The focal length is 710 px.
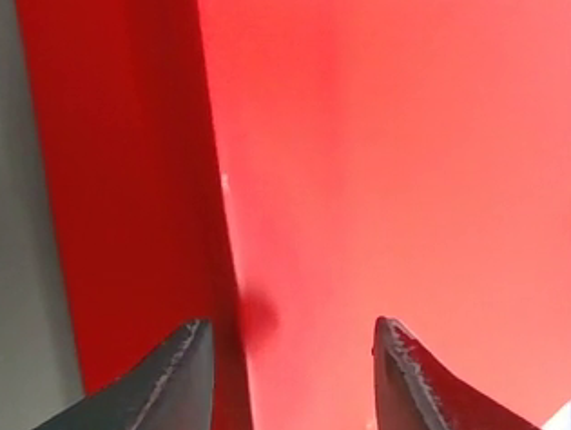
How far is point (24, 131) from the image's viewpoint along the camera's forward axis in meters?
0.179

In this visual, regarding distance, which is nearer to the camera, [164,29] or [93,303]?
[164,29]

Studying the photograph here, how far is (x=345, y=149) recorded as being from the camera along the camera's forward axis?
0.168 m

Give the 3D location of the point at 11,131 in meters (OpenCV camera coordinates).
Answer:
(-0.068, -0.021, 0.176)

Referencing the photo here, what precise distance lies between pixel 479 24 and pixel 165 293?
0.405 ft

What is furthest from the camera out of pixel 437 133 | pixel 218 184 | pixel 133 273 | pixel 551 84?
pixel 551 84

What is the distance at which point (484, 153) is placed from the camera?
217 mm

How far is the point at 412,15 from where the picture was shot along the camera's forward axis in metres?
0.186

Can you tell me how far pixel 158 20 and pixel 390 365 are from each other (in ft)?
0.265

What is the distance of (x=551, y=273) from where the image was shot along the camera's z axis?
0.256 metres

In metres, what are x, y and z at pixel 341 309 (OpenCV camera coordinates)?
(0.013, 0.023, 0.169)

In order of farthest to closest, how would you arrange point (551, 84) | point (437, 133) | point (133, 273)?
1. point (551, 84)
2. point (437, 133)
3. point (133, 273)

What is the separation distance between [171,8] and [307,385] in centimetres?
8.6

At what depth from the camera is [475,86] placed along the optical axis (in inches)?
8.31

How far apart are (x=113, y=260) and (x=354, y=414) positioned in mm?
70

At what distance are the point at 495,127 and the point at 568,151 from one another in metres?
0.057

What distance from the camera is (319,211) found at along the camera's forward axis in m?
0.163

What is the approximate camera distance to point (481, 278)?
217 mm

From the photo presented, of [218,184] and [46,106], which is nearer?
[218,184]

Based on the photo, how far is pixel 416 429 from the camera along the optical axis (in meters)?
0.092

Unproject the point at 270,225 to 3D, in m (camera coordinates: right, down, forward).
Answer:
(-0.003, 0.002, 0.151)

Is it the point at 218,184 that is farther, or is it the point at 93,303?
the point at 93,303

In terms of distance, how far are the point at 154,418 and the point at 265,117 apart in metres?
0.076
